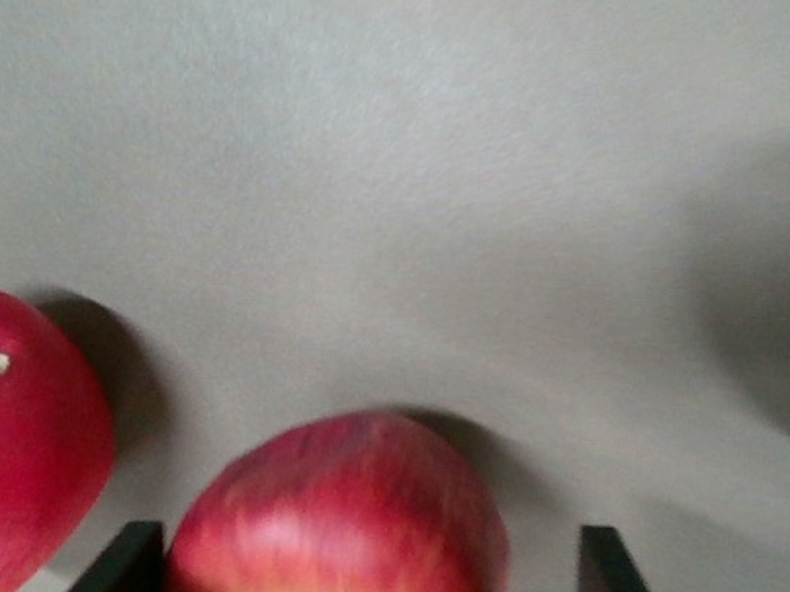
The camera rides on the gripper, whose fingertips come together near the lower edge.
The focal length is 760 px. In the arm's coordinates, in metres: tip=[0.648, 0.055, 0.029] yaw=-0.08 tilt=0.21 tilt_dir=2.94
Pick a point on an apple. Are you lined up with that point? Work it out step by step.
Apple: pixel (337, 575)
Spot straight below the gripper: (371, 572)
Error right in the image ≈ 0.004 m
Error up in the image ≈ 0.015 m
Image right, in the arm's axes = (cos(yaw), sin(yaw)) = (cos(-0.08), sin(-0.08)) = (0.997, -0.080)
Image up, in the arm's axes = (-sin(yaw), cos(yaw)) = (0.080, 0.997)
Move = error right · image right + error up · image up = 0.004 · (0.997, -0.080) + 0.015 · (0.080, 0.997) = (0.005, 0.015) m
Target = tip + move = (0.648, 0.055) + (0.005, 0.015) = (0.653, 0.070) m
Length of the move = √(0.005² + 0.015²) = 0.016 m
Lined up (within 0.02 m)? 0.016 < 0.02, so yes
